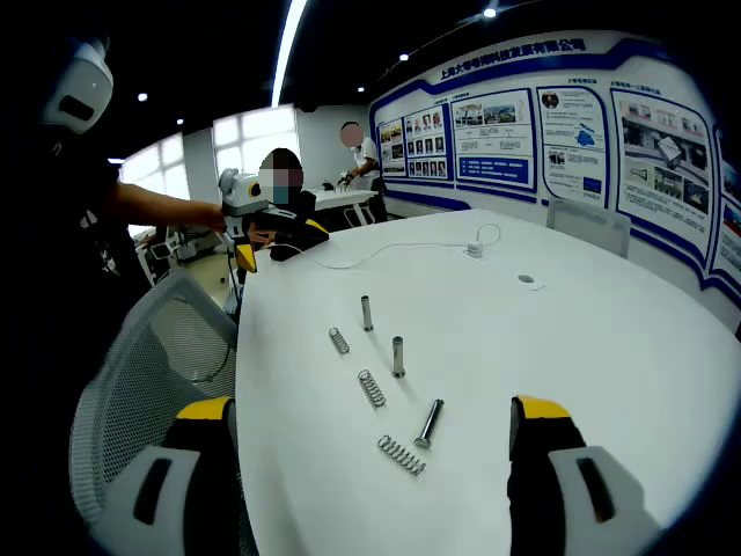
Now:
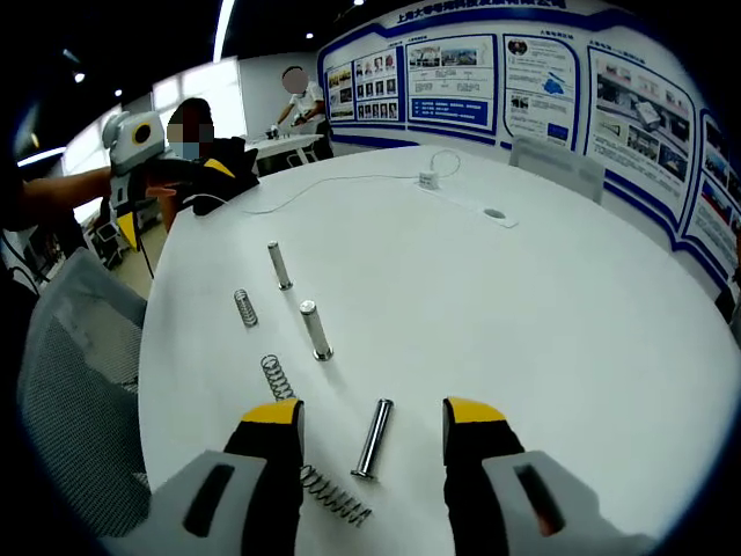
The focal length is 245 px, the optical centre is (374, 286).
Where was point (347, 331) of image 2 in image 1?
[414, 360]
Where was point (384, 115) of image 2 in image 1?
[434, 173]
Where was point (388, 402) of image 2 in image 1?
[440, 401]
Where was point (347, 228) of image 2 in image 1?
[411, 289]
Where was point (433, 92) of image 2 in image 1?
[478, 150]
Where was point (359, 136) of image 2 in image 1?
[411, 193]
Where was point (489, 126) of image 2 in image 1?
[530, 185]
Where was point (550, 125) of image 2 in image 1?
[585, 179]
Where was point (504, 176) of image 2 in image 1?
[539, 241]
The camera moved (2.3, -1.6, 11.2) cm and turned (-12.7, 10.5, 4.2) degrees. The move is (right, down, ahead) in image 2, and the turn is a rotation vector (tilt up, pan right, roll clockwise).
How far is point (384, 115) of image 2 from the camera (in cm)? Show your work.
In image 1: (434, 173)
Lens distortion: too large to triangulate
Estimated depth: about 267.1 cm
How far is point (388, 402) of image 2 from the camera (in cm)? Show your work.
In image 1: (440, 401)
Lens distortion: too large to triangulate
Estimated depth: about 15.6 cm
